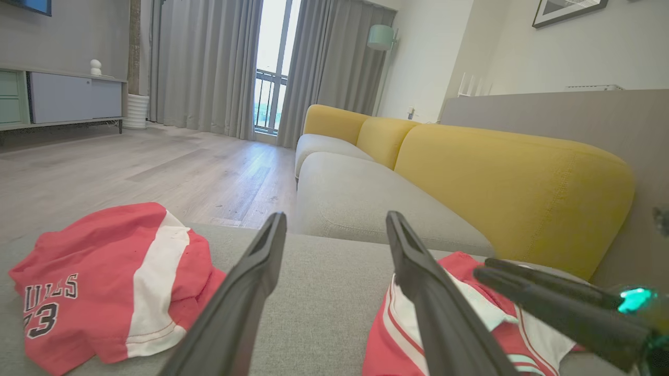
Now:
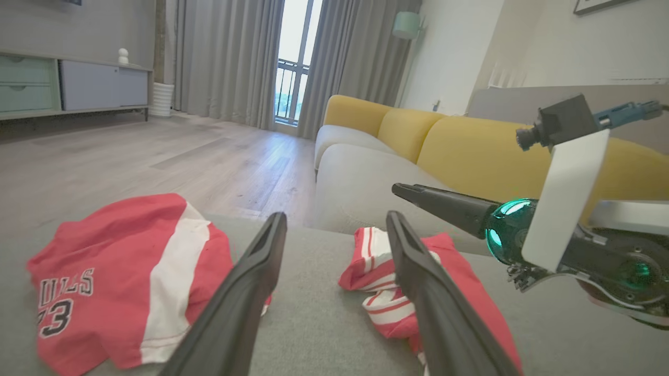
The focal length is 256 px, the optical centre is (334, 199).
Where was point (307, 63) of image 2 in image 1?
[285, 74]
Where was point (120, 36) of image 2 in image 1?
[92, 47]
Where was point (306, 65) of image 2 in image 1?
[284, 75]
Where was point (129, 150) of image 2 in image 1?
[103, 163]
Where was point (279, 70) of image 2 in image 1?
[257, 80]
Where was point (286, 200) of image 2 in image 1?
[267, 209]
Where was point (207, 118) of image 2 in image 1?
[185, 129]
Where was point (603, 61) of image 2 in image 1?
[560, 70]
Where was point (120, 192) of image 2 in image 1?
[94, 206]
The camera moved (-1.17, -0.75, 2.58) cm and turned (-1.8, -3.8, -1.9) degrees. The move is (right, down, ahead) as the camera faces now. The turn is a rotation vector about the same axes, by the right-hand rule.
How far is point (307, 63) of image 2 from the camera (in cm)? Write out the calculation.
Same point in image 1: (285, 74)
Lens distortion: small
With the camera's turn undone = (285, 74) rotated by (1.8, 3.8, 1.9) degrees = (306, 64)
Parallax in x = 306 − 307 = -1 px, too small to triangulate
Estimated depth ≈ 347.1 cm
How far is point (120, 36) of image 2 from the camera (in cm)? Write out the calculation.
Same point in image 1: (92, 47)
Lens distortion: too large to triangulate
Estimated depth ≈ 229.5 cm
